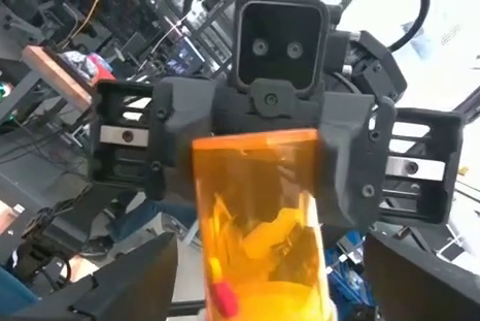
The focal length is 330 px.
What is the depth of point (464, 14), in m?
2.856
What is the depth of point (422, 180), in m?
0.167
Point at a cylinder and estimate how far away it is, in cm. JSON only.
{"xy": [269, 309], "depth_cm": 9.9}
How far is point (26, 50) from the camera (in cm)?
147.6
